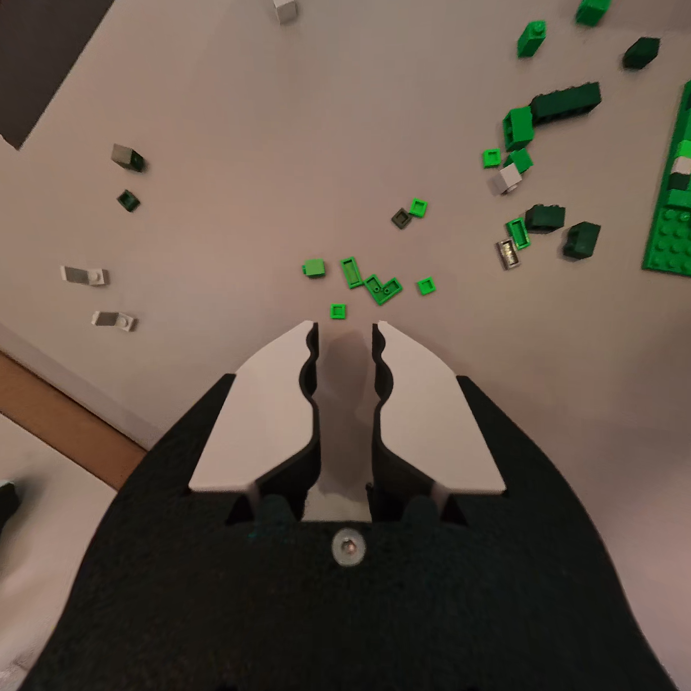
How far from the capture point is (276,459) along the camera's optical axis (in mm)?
68

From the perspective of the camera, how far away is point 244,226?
0.517 ft

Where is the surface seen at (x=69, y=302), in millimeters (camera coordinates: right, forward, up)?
(-152, 160, 24)

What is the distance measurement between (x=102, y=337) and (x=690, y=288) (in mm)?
327

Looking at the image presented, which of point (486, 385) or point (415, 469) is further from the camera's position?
point (486, 385)

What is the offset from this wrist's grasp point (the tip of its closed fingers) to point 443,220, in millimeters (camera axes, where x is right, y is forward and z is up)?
(53, 14, 59)

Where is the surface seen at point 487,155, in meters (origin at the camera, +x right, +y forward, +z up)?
(0.074, 0.152, 0.100)

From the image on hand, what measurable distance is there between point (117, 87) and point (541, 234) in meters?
0.238

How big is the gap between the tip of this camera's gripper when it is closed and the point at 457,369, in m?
0.070

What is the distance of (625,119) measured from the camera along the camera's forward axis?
153 millimetres

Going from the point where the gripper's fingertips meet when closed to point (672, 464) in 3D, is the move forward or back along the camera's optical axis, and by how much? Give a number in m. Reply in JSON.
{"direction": "forward", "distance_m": 0.024}

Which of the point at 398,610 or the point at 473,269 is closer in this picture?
the point at 398,610

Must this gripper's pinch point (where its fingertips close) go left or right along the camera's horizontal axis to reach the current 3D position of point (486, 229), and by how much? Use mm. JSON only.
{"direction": "right", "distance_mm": 76}

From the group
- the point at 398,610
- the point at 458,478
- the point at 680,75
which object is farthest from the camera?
the point at 680,75

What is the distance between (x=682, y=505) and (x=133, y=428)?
32.1 centimetres

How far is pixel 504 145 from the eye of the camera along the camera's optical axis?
15.5 centimetres

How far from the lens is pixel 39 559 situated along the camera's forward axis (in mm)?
139

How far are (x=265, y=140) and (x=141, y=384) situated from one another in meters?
0.150

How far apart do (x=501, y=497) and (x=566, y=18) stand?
0.766 feet

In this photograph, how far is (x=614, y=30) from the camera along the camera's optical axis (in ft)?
0.491

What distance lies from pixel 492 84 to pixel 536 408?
0.579 ft

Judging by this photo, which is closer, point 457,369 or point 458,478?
point 458,478

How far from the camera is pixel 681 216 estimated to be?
0.152m

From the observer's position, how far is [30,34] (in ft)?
0.490

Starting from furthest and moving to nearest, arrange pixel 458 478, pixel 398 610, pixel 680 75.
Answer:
pixel 680 75 > pixel 458 478 > pixel 398 610

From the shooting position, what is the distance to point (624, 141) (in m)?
0.154

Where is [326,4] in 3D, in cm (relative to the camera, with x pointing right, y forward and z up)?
(-1.0, 14.9, 17.5)
